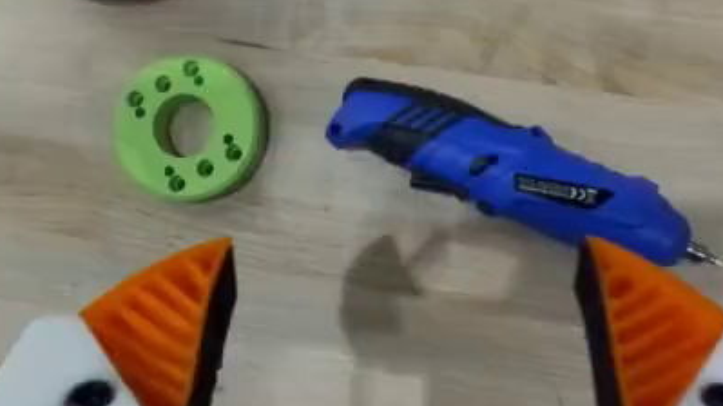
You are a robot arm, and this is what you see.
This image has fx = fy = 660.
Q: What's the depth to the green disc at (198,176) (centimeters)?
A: I'd say 38.8 centimeters.
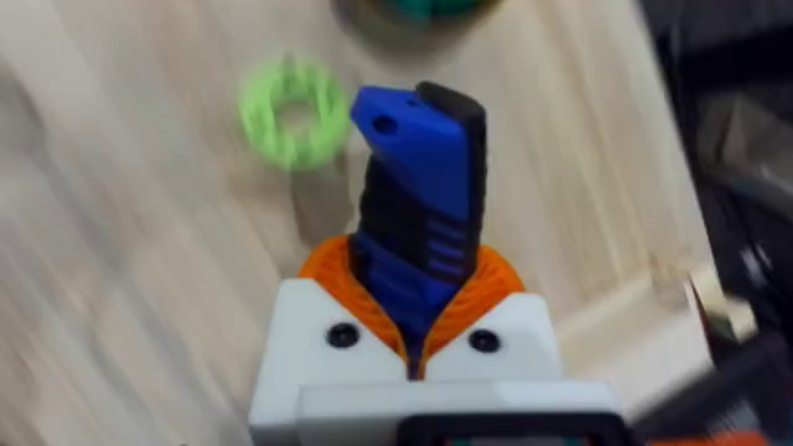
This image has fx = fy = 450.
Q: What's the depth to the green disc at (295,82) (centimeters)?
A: I'd say 36.8 centimeters.
